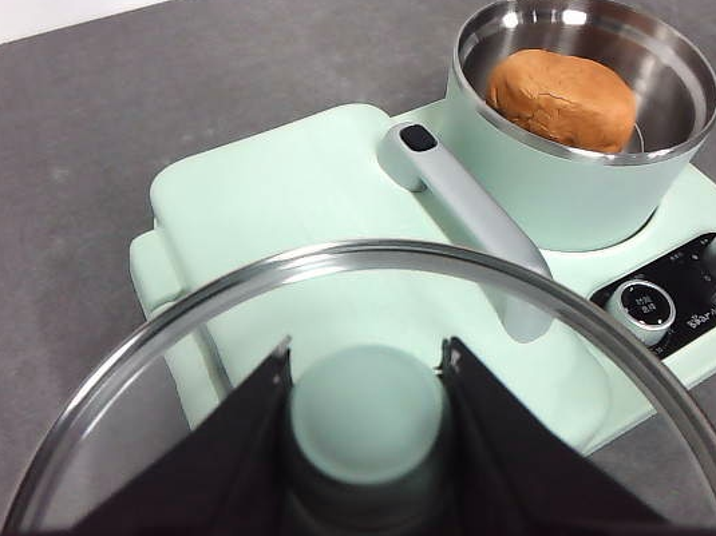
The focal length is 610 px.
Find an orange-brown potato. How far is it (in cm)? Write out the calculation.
Location: (561, 99)
Endpoints: (488, 73), (635, 120)
Size in pixels = sqrt((635 - 488)^2 + (120 - 73)^2) = 154 px
True size: about 9.2 cm
Depth = focal length * true size / size in pixels = 610 * 9.2 / 154 = 36.4 cm
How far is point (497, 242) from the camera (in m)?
0.301
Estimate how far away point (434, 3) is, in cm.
65.5
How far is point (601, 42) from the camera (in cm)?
41.8
